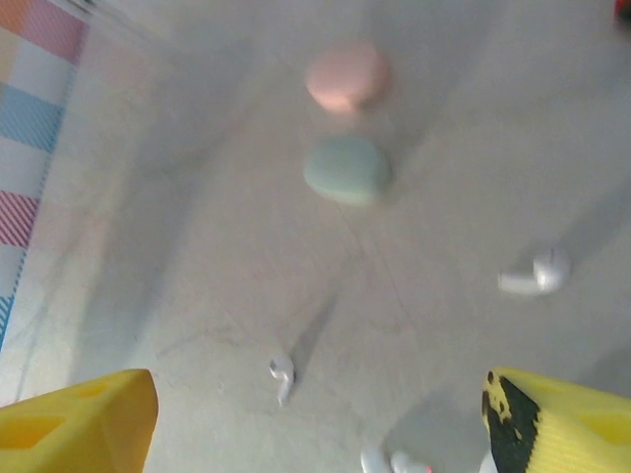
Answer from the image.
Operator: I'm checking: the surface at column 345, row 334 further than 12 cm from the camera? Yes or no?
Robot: Yes
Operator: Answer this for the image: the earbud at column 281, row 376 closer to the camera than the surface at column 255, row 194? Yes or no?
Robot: Yes
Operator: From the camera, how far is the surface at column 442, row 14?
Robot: Seen from the camera, the surface at column 442, row 14 lies at a depth of 27.1 cm.
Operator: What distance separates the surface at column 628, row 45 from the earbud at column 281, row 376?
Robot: The surface at column 628, row 45 and the earbud at column 281, row 376 sit about 27.3 cm from each other.
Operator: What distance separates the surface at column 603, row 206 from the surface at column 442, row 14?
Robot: The real-world distance between the surface at column 603, row 206 and the surface at column 442, row 14 is approximately 16.5 cm.
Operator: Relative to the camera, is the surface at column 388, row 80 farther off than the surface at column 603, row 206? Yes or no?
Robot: Yes
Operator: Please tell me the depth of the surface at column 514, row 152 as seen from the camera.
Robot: The surface at column 514, row 152 lies at roughly 22.3 cm from the camera.
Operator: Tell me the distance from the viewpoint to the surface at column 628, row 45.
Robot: The camera sees the surface at column 628, row 45 at a depth of 20.2 cm.
